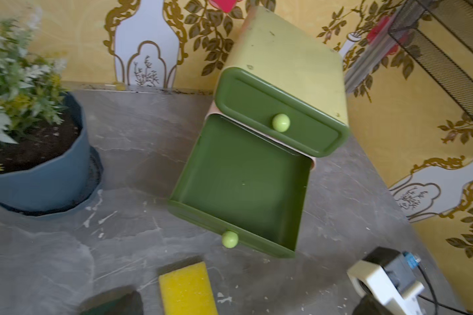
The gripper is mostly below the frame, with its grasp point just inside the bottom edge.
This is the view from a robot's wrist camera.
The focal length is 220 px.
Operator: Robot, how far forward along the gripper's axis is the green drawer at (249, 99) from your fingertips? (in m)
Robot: 0.252 m
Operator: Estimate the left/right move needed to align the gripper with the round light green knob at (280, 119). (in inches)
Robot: 2.0 in to the right
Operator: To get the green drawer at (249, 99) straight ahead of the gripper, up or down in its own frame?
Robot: up
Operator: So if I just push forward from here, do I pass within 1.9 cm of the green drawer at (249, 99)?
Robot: no
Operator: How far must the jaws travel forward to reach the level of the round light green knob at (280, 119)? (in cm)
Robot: 24.5 cm
